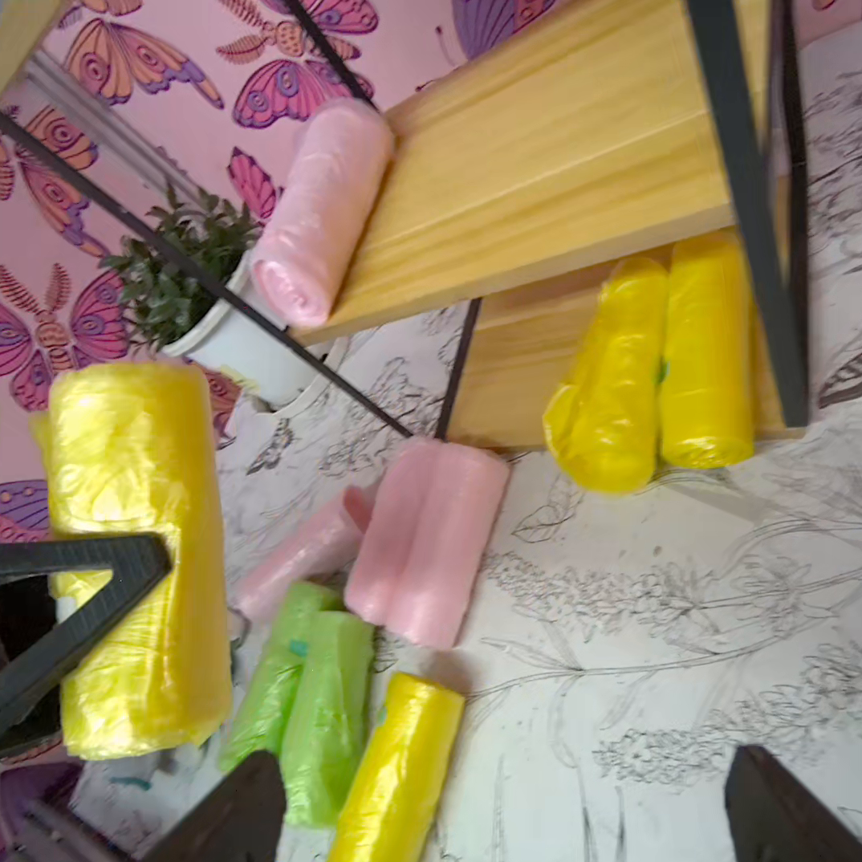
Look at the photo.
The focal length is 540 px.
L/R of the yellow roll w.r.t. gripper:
Left
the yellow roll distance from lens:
32.7 cm
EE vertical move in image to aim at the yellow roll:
Down
